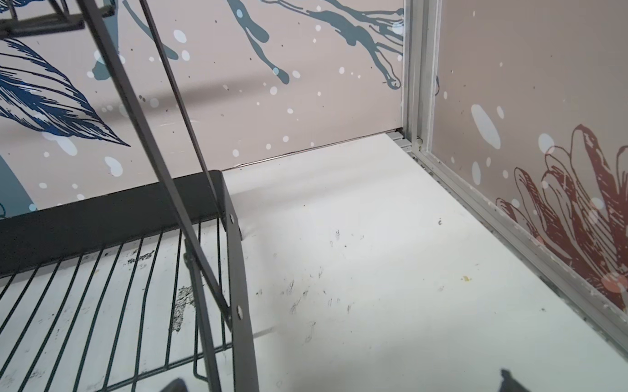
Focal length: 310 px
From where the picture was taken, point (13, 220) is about 28.6 cm away.
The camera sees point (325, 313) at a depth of 23.6 cm.
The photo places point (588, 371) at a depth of 16.8 cm.
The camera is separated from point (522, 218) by 33.2 cm.
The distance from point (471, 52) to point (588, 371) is 32.8 cm.
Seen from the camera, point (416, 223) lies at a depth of 30.4 cm.
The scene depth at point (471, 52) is 36.3 cm.
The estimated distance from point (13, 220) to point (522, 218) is 49.6 cm.
